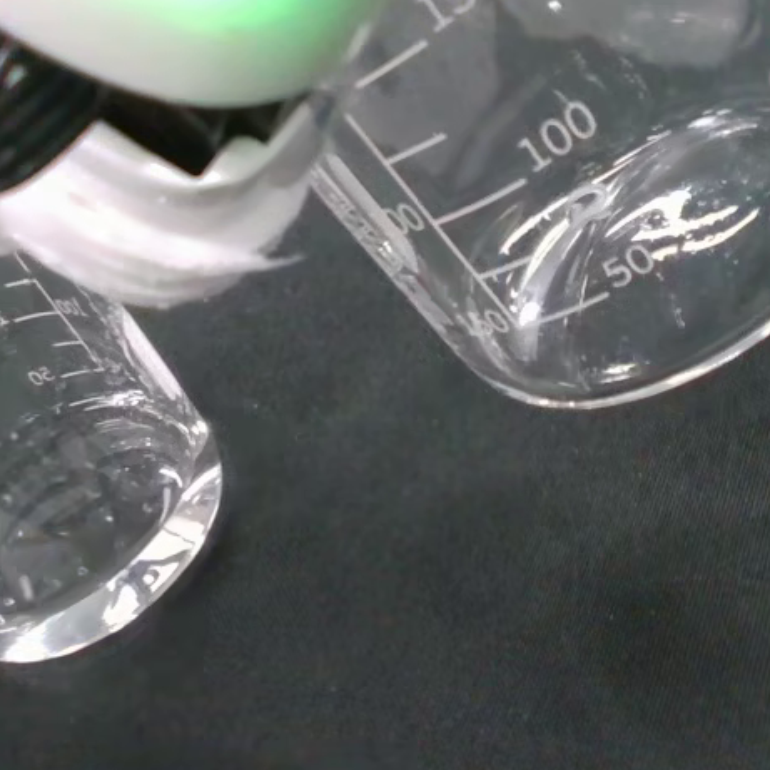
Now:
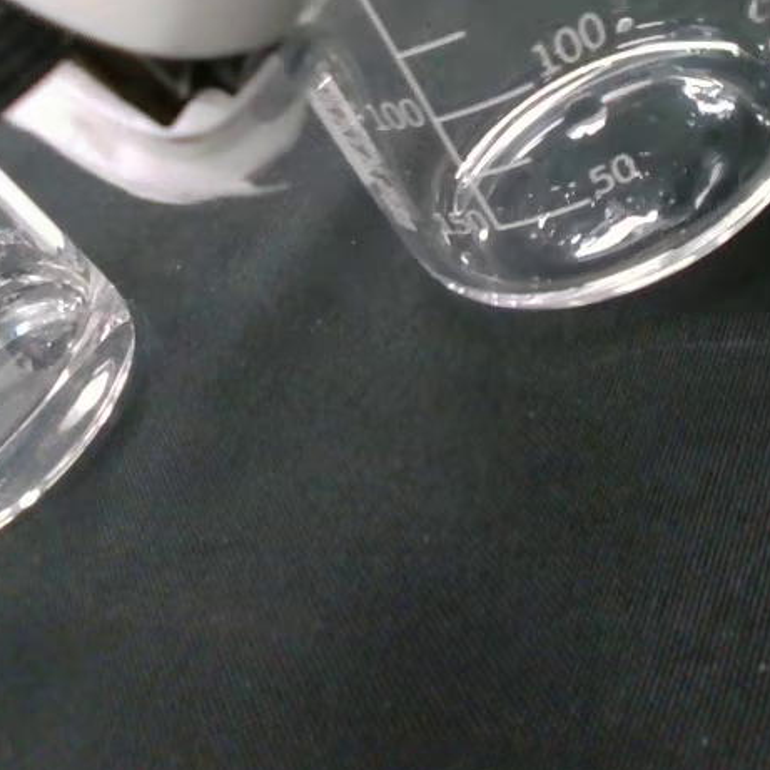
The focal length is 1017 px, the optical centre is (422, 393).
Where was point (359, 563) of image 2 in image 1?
[465, 730]
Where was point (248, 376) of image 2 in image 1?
[338, 532]
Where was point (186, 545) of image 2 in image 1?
[296, 688]
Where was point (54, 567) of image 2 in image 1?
[163, 690]
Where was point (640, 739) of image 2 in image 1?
out of view
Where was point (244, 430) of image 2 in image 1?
[341, 584]
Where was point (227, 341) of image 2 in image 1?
[314, 493]
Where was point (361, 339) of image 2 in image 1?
[446, 516]
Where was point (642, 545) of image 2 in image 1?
[711, 750]
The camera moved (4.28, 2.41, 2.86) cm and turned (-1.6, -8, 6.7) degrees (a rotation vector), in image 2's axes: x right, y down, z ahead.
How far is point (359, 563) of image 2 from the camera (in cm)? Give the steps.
Match in image 1: (465, 730)
Lens distortion: small
With the camera's turn undone = (465, 730) rotated by (1.6, 8, -6.7) degrees = (646, 689)
Parallax in x = 646 - 359 = 287 px
Pixels from centre = 646 - 422 = 224 px
Depth = (focal length × move right - pixels from centre × move ahead) / parallax = (1017 × 4.28 - 224 × 2.86) / 287 = (4352.76 - 640.64) / 287 = 3712.12 / 287 = 12.9 cm
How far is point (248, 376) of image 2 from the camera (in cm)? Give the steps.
Match in image 1: (338, 532)
Lens distortion: small
With the camera's turn undone = (338, 532) rotated by (1.6, 8, -6.7) degrees = (495, 504)
Parallax in x = 495 - 248 = 247 px
Pixels from centre = 495 - 422 = 73 px
Depth = (focal length × move right - pixels from centre × move ahead) / parallax = (1017 × 4.28 - 73 × 2.86) / 247 = (4352.76 - 208.78) / 247 = 4143.98 / 247 = 16.8 cm
